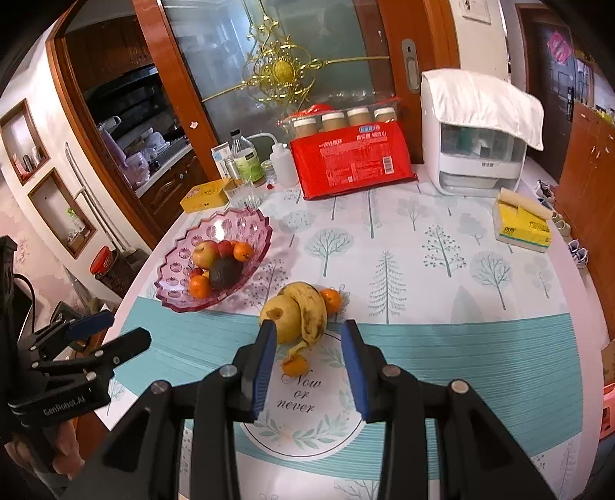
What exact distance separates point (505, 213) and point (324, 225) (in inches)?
15.54

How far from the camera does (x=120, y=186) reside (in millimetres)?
962

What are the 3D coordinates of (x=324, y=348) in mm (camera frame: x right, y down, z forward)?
(24, 124, 331)

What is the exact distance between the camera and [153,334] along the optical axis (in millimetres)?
418

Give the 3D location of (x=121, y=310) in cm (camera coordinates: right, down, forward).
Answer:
(-52.5, 13.0, 49.7)

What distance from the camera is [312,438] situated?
0.806ft

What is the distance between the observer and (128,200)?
1035 mm

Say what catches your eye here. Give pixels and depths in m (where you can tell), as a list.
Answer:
- small orange (331, 300): 0.344 m
- yellow pear (286, 321): 0.314 m
- spotted banana (313, 308): 0.309 m
- pink glass fruit bowl (185, 246)

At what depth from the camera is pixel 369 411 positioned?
6.6cm

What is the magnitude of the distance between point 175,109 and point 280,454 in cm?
99.0

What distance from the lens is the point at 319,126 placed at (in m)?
0.485

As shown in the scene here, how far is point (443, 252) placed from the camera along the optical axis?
38.5 centimetres

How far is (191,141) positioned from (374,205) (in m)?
0.709

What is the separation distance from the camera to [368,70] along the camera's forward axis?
461 mm

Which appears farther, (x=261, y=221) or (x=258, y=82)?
(x=258, y=82)

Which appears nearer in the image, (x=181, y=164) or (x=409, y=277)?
(x=409, y=277)

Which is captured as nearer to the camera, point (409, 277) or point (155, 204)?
point (409, 277)

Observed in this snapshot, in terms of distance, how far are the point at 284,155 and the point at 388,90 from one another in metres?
0.356
